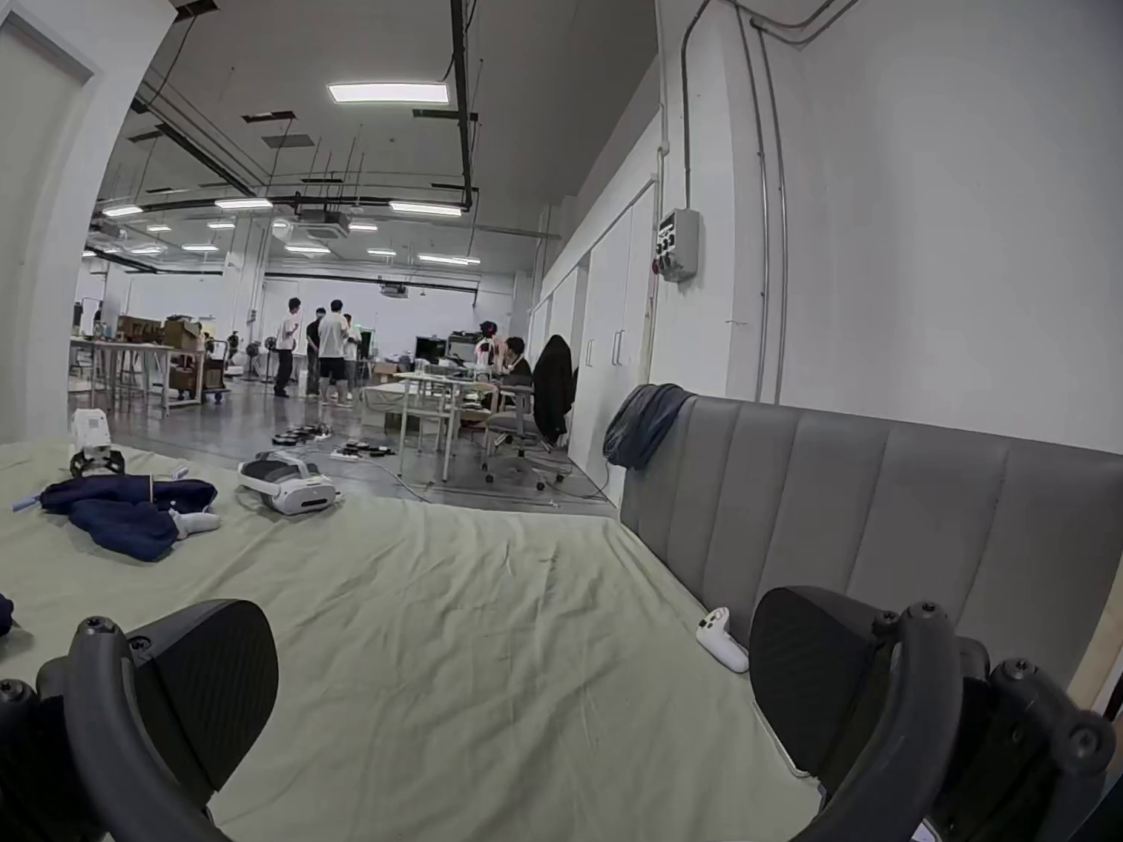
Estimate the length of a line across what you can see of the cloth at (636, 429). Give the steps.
Physical span ≈ 23.8 cm
Opposite edges: (614, 464), (667, 383)
Span in the image = sqrt((667 - 614)^2 + (464 - 383)^2) = 97 px
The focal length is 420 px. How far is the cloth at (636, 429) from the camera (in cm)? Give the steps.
Distance = focal length * physical span / span in the image = 420 * 23.8 / 97 = 103.1 cm
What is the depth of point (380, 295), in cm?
619.6
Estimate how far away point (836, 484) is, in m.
0.42
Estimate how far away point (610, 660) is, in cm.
50.3
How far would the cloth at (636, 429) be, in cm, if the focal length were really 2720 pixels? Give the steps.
Distance = focal length * physical span / span in the image = 2720 * 23.8 / 97 = 667.4 cm
